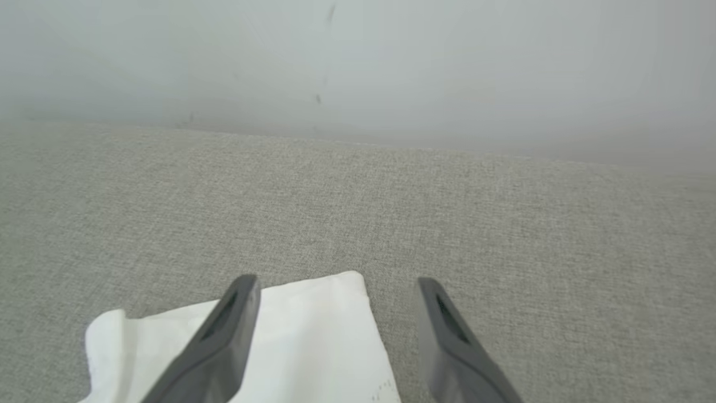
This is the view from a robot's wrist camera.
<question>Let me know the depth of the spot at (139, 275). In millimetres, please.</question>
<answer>190</answer>
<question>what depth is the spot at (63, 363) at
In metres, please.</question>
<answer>0.160</answer>
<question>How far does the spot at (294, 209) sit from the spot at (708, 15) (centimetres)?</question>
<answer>32.9</answer>
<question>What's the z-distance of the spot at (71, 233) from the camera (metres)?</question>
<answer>0.218</answer>
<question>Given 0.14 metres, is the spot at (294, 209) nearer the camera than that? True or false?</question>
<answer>false</answer>
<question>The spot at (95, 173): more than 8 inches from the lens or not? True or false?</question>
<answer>true</answer>
